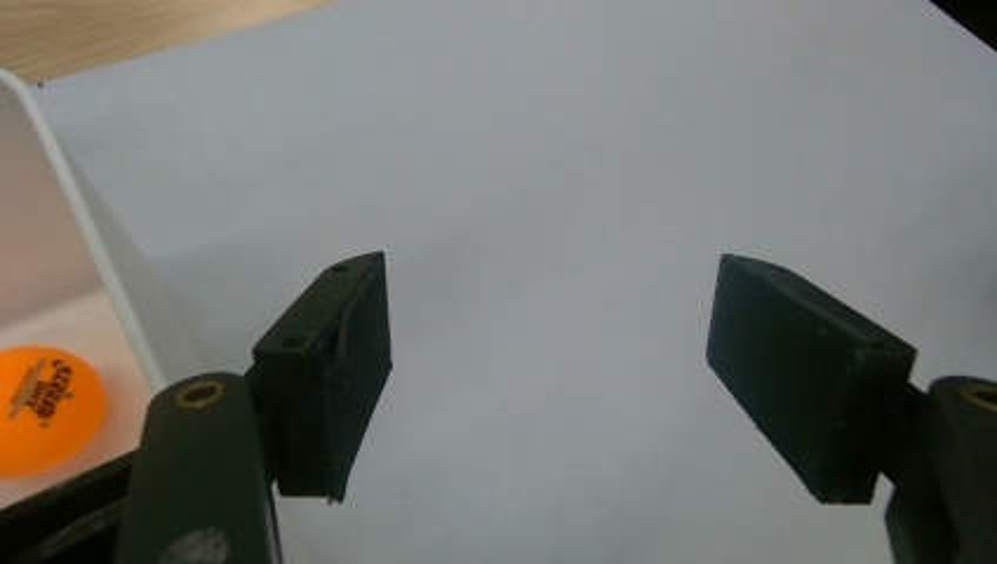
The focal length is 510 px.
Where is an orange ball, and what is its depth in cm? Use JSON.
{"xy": [52, 395], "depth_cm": 17.5}
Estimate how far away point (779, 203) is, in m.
0.293
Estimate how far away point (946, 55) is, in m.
0.382
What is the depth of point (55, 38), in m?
0.285
